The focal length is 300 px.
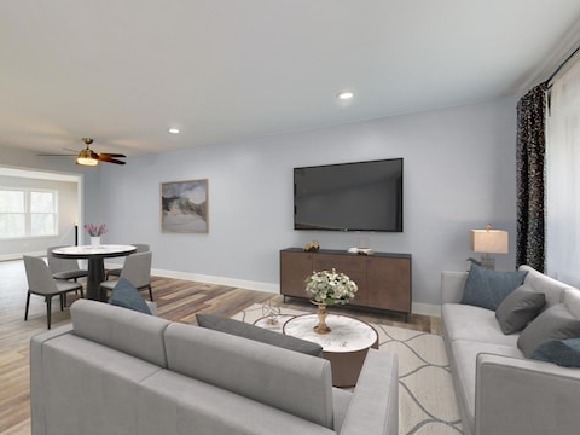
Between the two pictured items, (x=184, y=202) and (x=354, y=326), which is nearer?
(x=354, y=326)

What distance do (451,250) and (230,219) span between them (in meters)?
3.26

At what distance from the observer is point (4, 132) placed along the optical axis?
13.3ft

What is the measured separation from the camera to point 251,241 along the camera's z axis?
5054 mm

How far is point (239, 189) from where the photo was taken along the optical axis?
514 cm

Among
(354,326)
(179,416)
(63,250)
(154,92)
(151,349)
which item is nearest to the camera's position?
(179,416)

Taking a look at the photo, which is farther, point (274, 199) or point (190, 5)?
point (274, 199)

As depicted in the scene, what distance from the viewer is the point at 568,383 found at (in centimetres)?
131

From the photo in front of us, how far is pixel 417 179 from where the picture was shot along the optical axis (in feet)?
13.5

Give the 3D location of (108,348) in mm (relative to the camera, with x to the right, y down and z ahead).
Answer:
(-885, 637, 1381)

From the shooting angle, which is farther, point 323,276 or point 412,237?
point 412,237

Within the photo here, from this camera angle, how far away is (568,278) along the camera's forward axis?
2.80 metres

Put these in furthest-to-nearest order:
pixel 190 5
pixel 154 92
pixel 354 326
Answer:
1. pixel 154 92
2. pixel 354 326
3. pixel 190 5

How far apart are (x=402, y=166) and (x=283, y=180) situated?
1705mm

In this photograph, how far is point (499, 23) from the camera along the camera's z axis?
2230 mm

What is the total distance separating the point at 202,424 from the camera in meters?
0.99

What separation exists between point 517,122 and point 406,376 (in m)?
2.95

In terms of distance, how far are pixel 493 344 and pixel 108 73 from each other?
3.61 m

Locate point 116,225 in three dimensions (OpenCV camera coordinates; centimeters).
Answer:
(-387, 18, 636)

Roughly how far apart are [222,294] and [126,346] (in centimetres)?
344

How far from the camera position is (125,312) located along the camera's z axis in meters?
1.40

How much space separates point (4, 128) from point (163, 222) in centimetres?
284

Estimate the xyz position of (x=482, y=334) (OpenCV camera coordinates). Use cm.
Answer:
(133, 82, 232)
